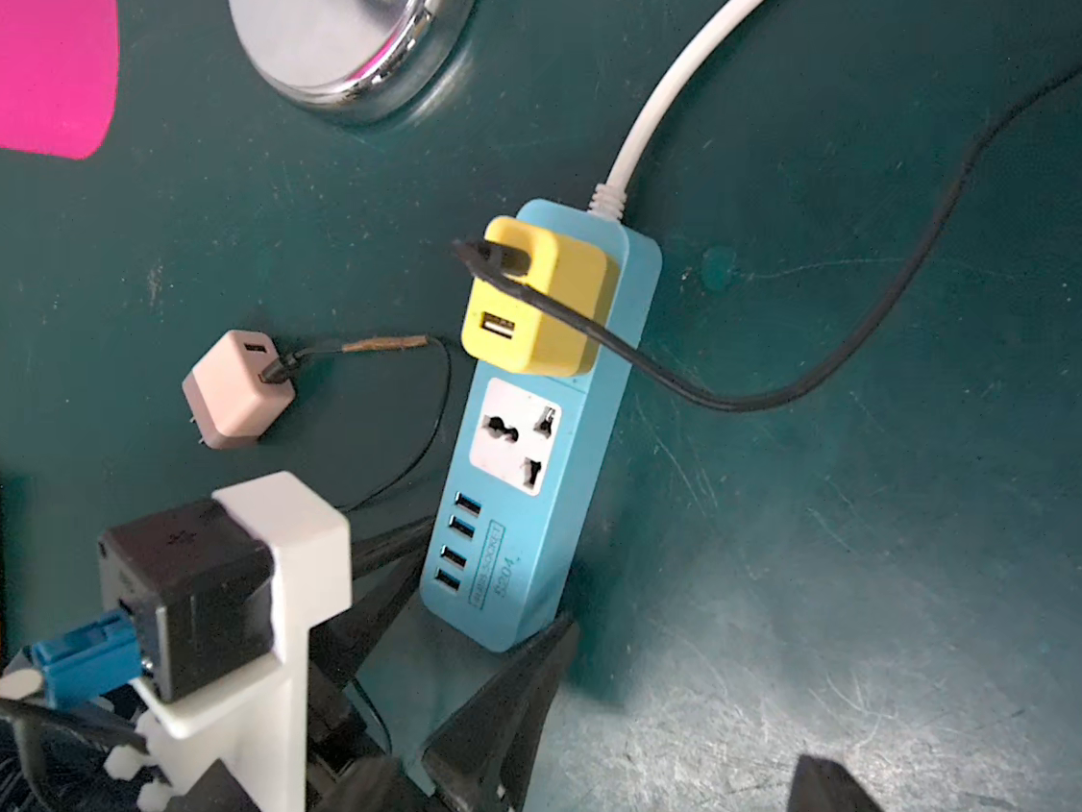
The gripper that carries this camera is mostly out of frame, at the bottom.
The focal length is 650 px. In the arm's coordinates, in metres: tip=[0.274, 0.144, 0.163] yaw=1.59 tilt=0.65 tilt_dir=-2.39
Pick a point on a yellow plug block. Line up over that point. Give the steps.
Yellow plug block: pixel (520, 339)
Spot straight below the gripper: (776, 587)
Error right in the image ≈ -0.065 m
Error up in the image ≈ 0.079 m
Image right, in the arm's axes = (cos(yaw), sin(yaw)) = (cos(1.59), sin(1.59)) = (-0.019, 1.000)
Image up, in the arm's axes = (-sin(yaw), cos(yaw)) = (-1.000, -0.019)
Move = error right × image right + error up × image up = -0.065 × (-0.019, 1.000) + 0.079 × (-1.000, -0.019) = (-0.078, -0.067) m
Goal = tip + move = (0.274, 0.144) + (-0.078, -0.067) = (0.196, 0.077) m
Length of the move = √((-0.078)² + (-0.067)²) = 0.103 m
Lined up before the move (within 0.02 m)? 0.103 ≥ 0.02, so no
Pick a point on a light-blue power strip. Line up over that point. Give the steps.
Light-blue power strip: pixel (495, 572)
Spot straight below the gripper: (776, 587)
Error right in the image ≈ -0.098 m
Error up in the image ≈ 0.003 m
Image right, in the arm's axes = (cos(yaw), sin(yaw)) = (cos(1.59), sin(1.59)) = (-0.019, 1.000)
Image up, in the arm's axes = (-sin(yaw), cos(yaw)) = (-1.000, -0.019)
Move = error right × image right + error up × image up = -0.098 × (-0.019, 1.000) + 0.003 × (-1.000, -0.019) = (-0.001, -0.098) m
Goal = tip + move = (0.274, 0.144) + (-0.001, -0.098) = (0.273, 0.046) m
Length of the move = √((-0.001)² + (-0.098)²) = 0.098 m
Lined up before the move (within 0.02 m)? 0.098 ≥ 0.02, so no
